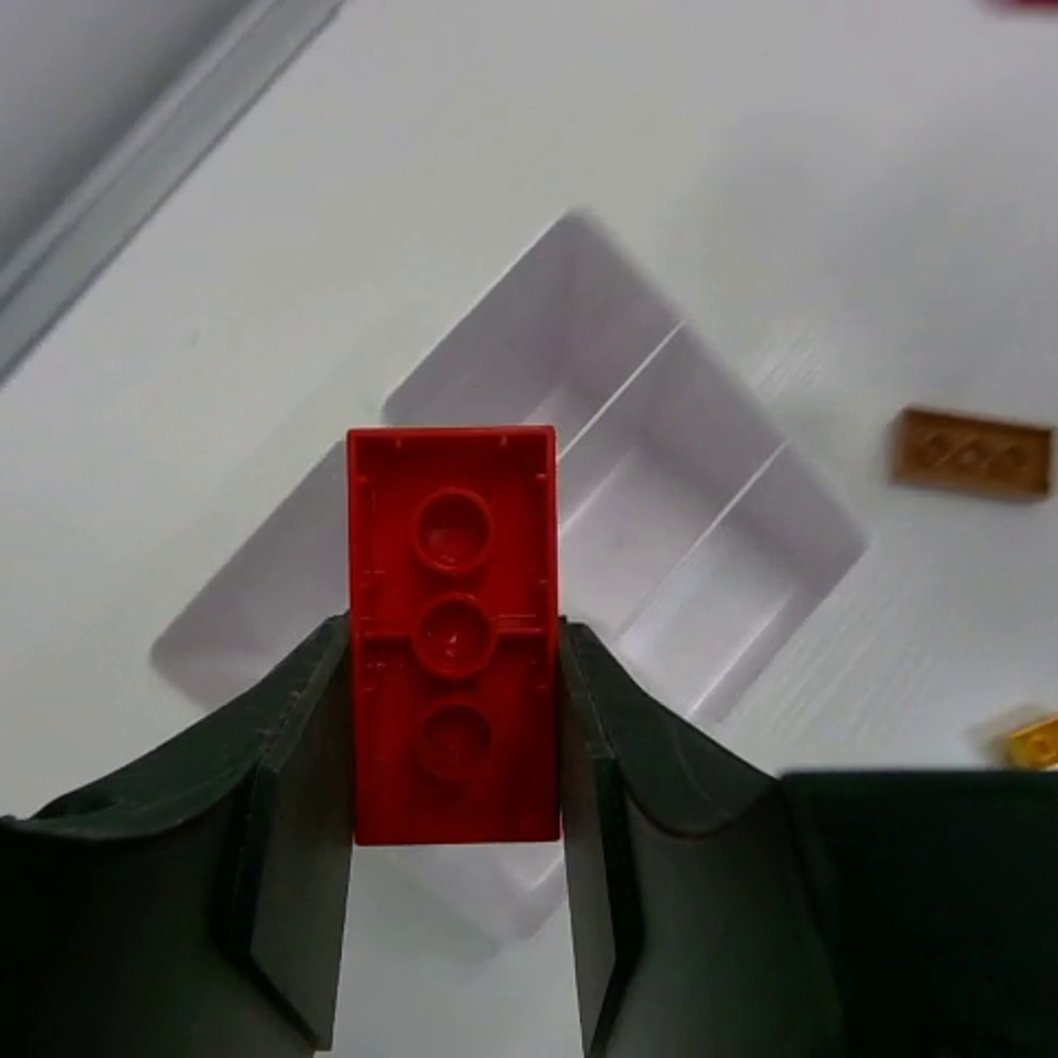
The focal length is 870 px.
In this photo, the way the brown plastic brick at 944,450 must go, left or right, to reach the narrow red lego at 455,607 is left.
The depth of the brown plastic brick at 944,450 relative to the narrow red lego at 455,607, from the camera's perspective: farther.
